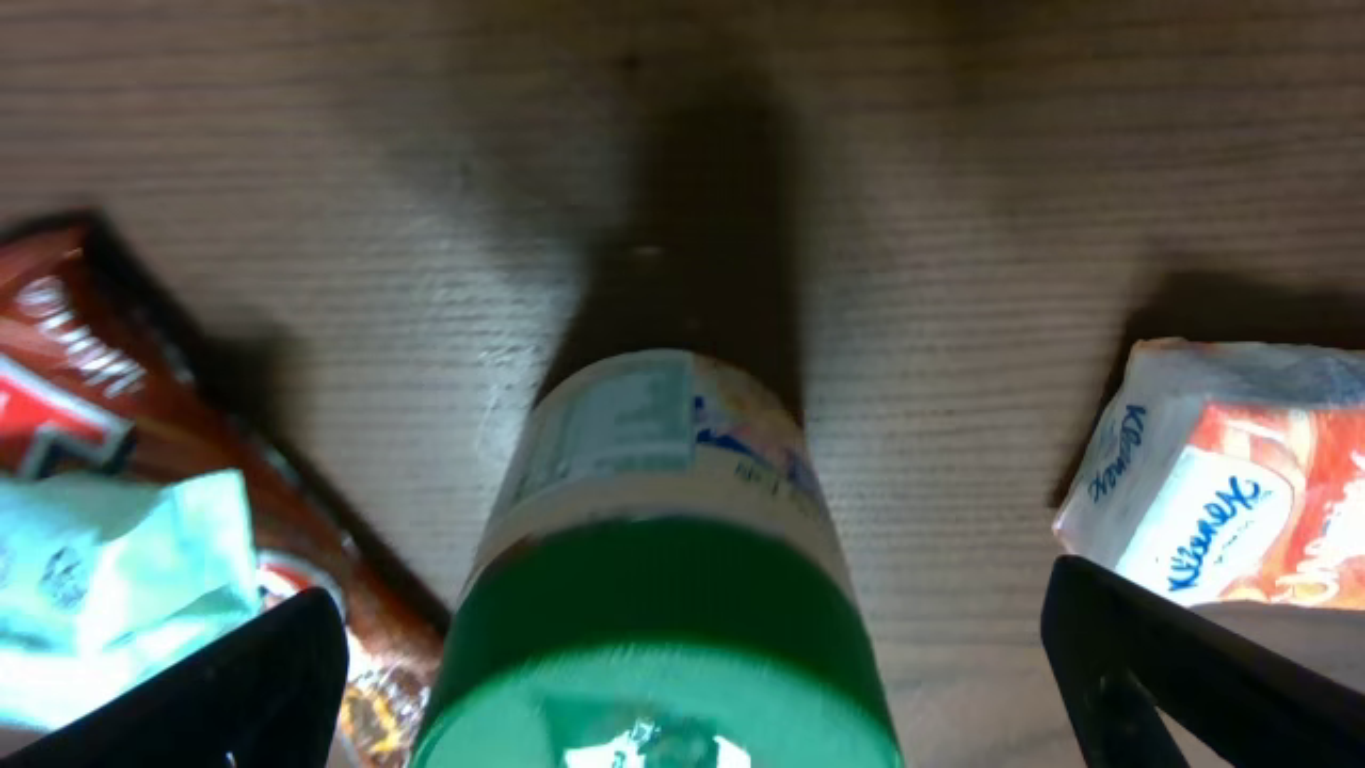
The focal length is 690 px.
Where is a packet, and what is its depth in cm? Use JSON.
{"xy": [1216, 498], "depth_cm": 13.3}
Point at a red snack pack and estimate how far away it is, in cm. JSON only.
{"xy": [107, 412], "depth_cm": 13.3}
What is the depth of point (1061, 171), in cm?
13.5
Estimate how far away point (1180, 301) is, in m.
0.147
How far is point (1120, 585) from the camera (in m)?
0.085
